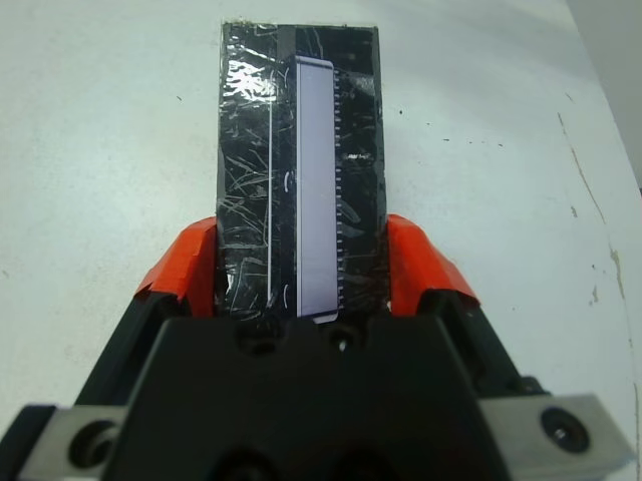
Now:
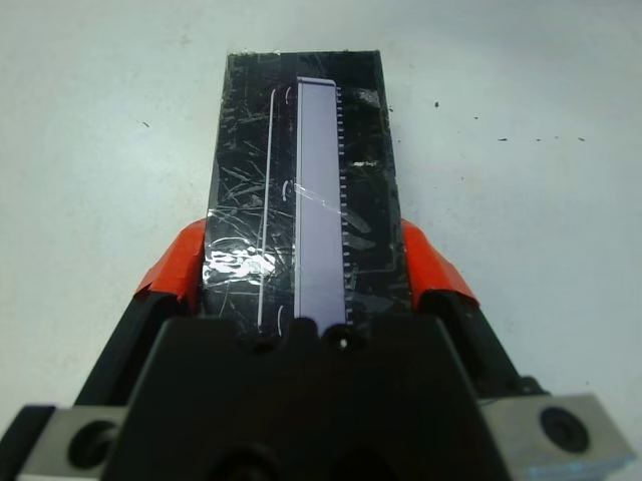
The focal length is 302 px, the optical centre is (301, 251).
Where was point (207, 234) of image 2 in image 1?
moved
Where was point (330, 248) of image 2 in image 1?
moved
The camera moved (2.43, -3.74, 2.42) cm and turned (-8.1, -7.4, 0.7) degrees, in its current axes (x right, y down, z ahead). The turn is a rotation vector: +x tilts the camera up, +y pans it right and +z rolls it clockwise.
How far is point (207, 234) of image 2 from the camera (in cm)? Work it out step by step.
Match in image 1: it moved, so can't triangulate
Depth by eye ≈ 10.1 cm
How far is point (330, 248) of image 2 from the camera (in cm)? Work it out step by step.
Match in image 1: it moved, so can't triangulate
Depth by eye ≈ 10.0 cm
